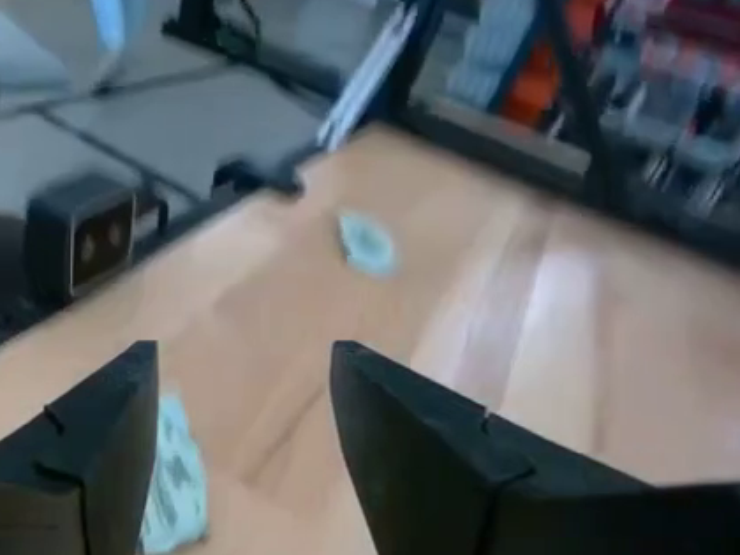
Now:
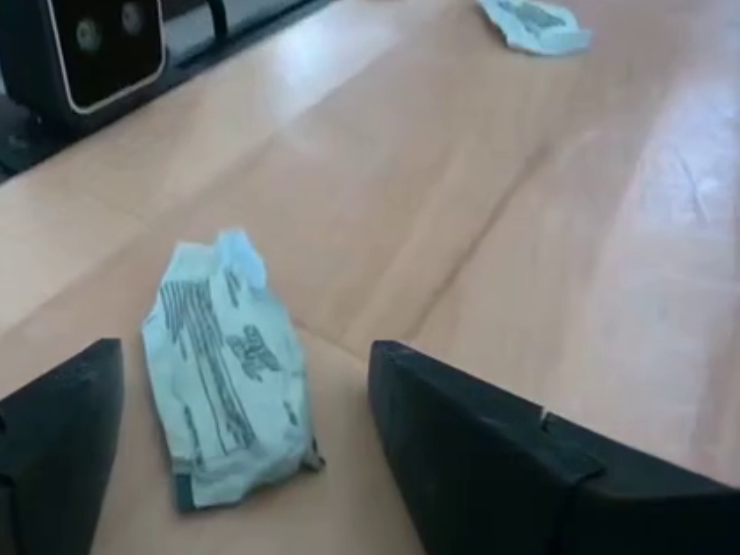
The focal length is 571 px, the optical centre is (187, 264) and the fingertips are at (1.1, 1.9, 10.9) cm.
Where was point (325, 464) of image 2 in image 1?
[210, 539]
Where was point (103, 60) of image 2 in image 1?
[92, 262]
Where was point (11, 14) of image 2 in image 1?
[45, 237]
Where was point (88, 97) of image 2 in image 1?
[78, 282]
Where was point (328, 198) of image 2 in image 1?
[226, 369]
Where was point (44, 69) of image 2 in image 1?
[59, 272]
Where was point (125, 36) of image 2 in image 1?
[108, 246]
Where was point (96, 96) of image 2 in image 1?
[82, 280]
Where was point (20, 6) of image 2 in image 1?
[53, 234]
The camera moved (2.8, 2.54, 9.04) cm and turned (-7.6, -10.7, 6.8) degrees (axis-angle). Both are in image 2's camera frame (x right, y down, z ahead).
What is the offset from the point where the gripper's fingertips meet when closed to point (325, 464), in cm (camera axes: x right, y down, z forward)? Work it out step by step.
Same point in image 1: (210, 539)
Lens distortion: small, but the shift is too small to rely on once the turn is undone
Depth by eye ≈ 9.8 cm
Right of the camera = (x - centre x) · depth / focal length = (325 - 187) · 9.8 / 571 = 2.4 cm
Down from the camera = (y - centre y) · depth / focal length = (464 - 264) · 9.8 / 571 = 3.4 cm
From the fingertips = (right, down, depth) - fingertips = (2.4, 3.4, 9.8) - (1.1, 1.9, 10.9) = (1.3, 1.5, -1.1) cm
Between the fingers? maybe
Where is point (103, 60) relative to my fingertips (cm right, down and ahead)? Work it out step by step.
Same point in image 1: (92, 262)
Lens distortion: small
Corrected for the turn = (92, 262) rotated by (7.6, 10.7, -6.8) degrees = (195, 191)
Parallax in y = 191 - 60 = 131 px
Pixels from centre = 191 - 264 = -73 px
Depth = (focal length · move down - pixels from centre · move ahead) / parallax = (571 · 2.54 - (-73) · 9.04) / 131 = (1450.34 - (-659.92)) / 131 = 2110.26 / 131 = 16.1 cm
Right of the camera = (x - centre x) · depth / focal length = (103 - 187) · 16.1 / 571 = -2.4 cm
Down from the camera = (y - centre y) · depth / focal length = (60 - 264) · 16.1 / 571 = -5.8 cm
From the fingertips = (right, down, depth) - fingertips = (-2.4, -5.8, 16.1) - (1.1, 1.9, 10.9) = (-3.5, -7.7, 5.2) cm
Between the fingers? no
